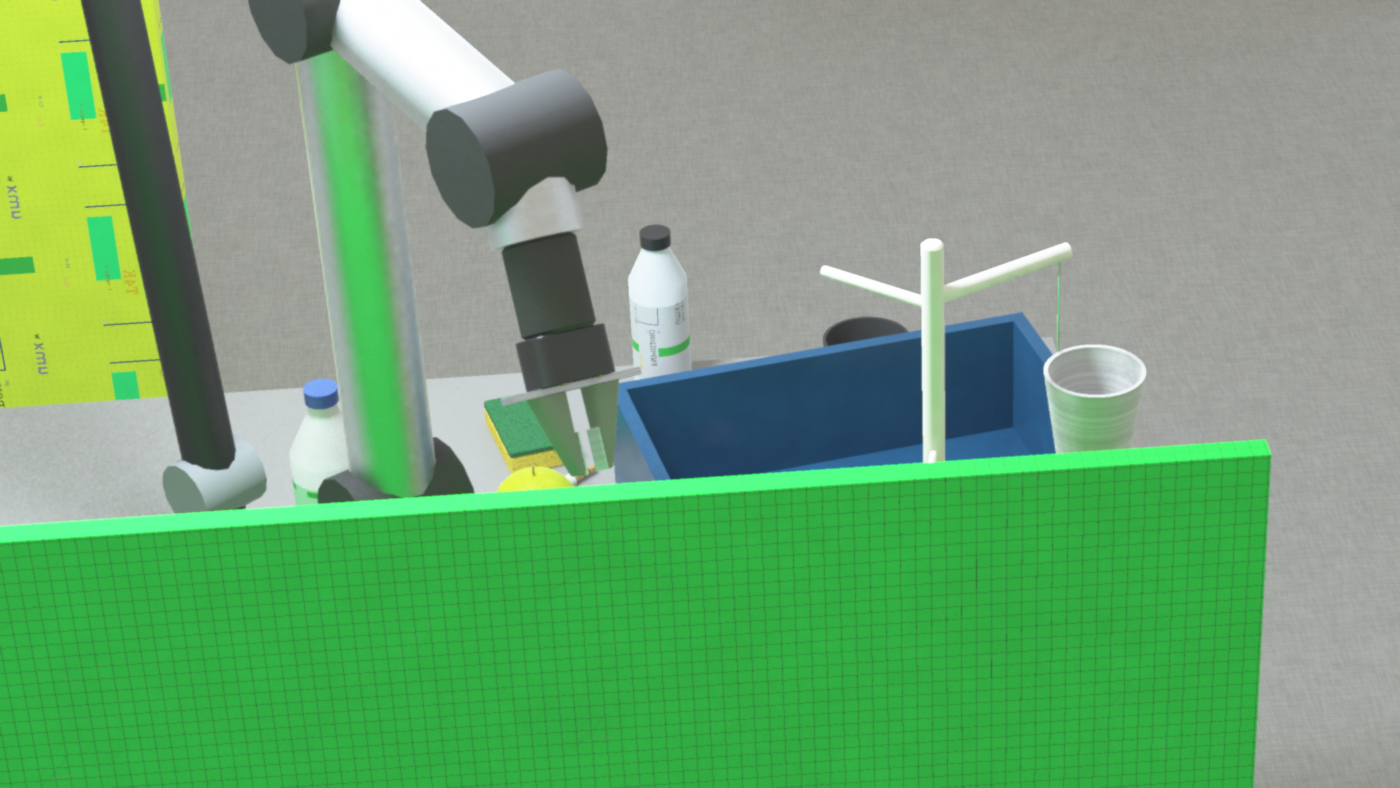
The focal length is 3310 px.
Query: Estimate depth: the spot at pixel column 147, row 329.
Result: 4.37 m
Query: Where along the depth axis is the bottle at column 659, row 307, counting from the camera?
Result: 3.19 m
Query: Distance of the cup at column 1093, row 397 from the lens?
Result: 2.62 m
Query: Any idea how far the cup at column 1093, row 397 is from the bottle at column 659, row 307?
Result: 0.67 m
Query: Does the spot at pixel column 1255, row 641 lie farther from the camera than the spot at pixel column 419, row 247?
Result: no
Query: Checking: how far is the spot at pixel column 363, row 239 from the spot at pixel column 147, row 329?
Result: 1.82 m
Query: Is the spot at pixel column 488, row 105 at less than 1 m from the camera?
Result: no
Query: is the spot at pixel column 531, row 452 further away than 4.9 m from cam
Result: no
